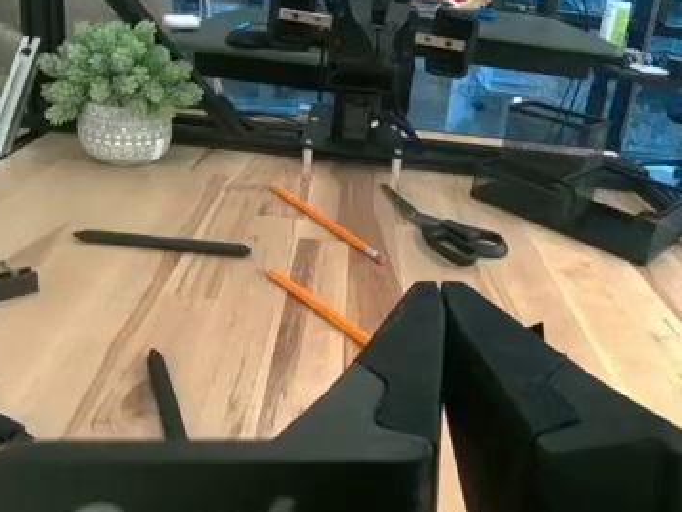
How far should you strafe to line up with the orange pencil seen at (297, 291) (millimetres)? A rough figure will do. -> left: 77
How big is the sideways gap from the hand to the black binder clip seen at (4, 283), and which way (millimetres)? A rough figure will do. -> left: 261
How far does the hand need to go straight ahead to be even with the black binder clip seen at (4, 283) (millimetres)? A rough figure will do. -> 260
If the hand keeps moving straight where it points, how far until the fingertips are level with the orange pencil seen at (297, 291) (millimetres)? A rough figure will do. -> 304
